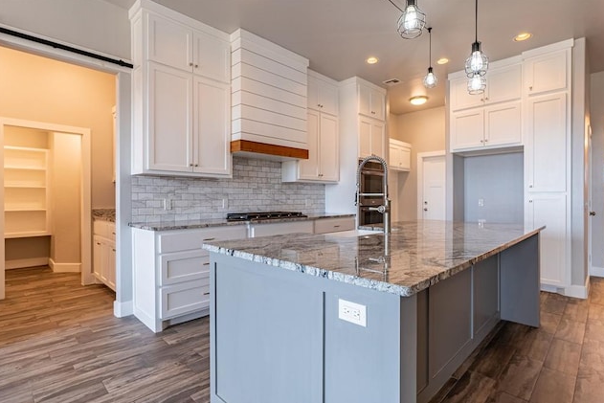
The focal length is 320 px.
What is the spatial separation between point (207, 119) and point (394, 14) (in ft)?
6.82

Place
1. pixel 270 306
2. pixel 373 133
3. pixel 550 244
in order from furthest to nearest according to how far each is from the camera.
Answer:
pixel 373 133 → pixel 550 244 → pixel 270 306

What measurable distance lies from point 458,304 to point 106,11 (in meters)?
3.64

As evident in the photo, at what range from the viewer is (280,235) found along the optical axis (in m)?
1.93

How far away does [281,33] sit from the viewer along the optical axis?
3.42m

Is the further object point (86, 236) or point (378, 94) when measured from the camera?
point (378, 94)

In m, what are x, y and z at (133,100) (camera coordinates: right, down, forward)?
(-1.55, -0.92, 2.96)

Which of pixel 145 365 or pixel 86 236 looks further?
pixel 86 236

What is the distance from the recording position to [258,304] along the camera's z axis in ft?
4.60

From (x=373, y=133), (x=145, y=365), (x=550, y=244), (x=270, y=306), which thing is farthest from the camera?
(x=373, y=133)

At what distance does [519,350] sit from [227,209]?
2.98 meters

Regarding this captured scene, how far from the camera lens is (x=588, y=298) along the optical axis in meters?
3.54

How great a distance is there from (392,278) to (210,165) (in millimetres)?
2685

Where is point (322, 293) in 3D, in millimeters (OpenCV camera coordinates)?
(72, 327, 1145)

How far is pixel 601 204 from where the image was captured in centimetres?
435

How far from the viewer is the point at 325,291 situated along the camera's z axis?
1.13 metres

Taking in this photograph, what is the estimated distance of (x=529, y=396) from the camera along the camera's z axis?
1803 mm

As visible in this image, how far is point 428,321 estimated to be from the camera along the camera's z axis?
1.59m

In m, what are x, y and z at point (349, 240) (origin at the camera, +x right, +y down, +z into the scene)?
(0.26, 0.22, 1.77)

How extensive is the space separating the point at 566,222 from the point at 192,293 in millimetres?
4037

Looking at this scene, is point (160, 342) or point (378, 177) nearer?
point (160, 342)

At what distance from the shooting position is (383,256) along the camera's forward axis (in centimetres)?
132

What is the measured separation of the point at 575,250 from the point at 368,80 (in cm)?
333
